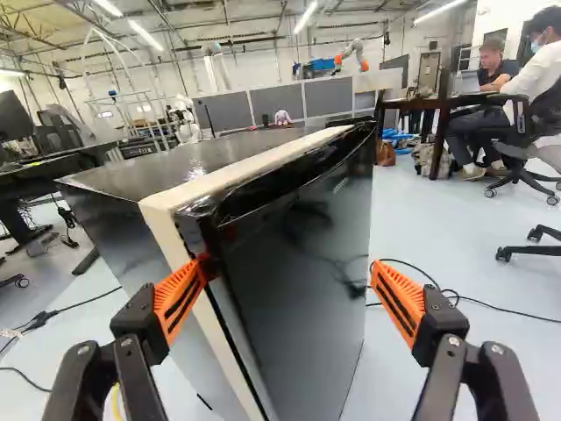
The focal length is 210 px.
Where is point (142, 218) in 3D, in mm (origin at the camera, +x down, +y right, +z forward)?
(0, -131, 186)

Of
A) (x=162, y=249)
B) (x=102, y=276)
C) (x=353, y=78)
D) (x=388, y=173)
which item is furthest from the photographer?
(x=353, y=78)

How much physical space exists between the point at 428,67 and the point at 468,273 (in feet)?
25.873

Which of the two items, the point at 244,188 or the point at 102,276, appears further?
the point at 102,276

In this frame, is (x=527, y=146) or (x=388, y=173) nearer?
(x=527, y=146)

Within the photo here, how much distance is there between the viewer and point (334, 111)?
3581 millimetres

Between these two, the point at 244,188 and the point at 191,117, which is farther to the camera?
the point at 191,117

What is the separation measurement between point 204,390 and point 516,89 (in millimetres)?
2409

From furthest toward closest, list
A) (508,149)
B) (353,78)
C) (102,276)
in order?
(353,78) > (508,149) > (102,276)

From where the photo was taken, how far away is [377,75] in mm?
3451

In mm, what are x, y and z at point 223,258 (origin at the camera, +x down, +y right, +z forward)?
(29, -49, 157)

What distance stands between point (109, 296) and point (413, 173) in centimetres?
302.5

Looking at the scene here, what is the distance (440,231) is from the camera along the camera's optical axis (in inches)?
56.16

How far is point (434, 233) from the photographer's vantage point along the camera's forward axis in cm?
141.8

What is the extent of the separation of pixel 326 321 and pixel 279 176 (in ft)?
0.941

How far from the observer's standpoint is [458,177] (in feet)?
7.193

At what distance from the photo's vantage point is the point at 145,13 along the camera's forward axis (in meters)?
4.945

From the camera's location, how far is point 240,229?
0.538 ft

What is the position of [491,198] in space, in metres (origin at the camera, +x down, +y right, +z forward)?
(-0.172, 1.687, 1.719)

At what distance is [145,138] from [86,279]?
177.47 inches

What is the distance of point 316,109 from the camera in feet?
11.516

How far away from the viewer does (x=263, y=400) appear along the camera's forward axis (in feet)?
0.852

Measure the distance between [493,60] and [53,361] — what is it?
4.491 metres
